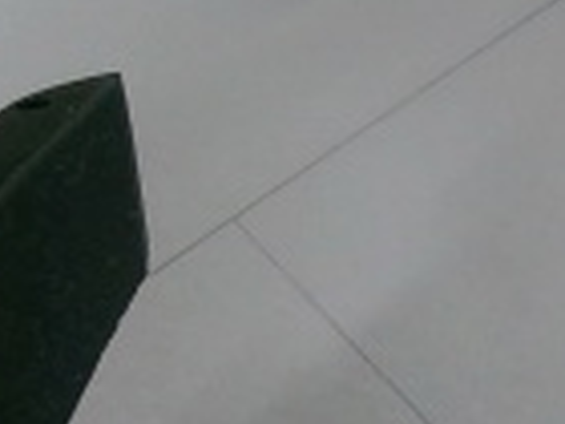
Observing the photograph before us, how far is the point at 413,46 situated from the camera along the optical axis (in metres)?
0.192

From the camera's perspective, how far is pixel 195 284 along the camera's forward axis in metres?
0.161

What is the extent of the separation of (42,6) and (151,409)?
96mm

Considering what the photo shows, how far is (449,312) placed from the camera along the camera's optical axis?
157mm

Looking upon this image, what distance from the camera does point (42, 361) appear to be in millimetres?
88

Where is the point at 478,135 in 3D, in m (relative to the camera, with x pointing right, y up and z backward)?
(0.041, 0.016, -0.179)

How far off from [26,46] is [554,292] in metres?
0.119

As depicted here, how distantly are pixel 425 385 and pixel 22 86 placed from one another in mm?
101

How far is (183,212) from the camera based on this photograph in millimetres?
169

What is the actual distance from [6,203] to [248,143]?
99mm

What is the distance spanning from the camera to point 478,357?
0.153m

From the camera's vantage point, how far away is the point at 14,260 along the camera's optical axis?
82 millimetres

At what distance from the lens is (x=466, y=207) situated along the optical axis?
16.9 cm

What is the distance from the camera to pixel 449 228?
167mm

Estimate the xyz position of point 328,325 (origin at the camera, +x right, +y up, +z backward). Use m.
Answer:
(0.009, -0.020, -0.156)

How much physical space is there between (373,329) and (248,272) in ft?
0.082

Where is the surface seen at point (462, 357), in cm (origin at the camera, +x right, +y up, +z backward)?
(3.2, -2.6, -15.3)
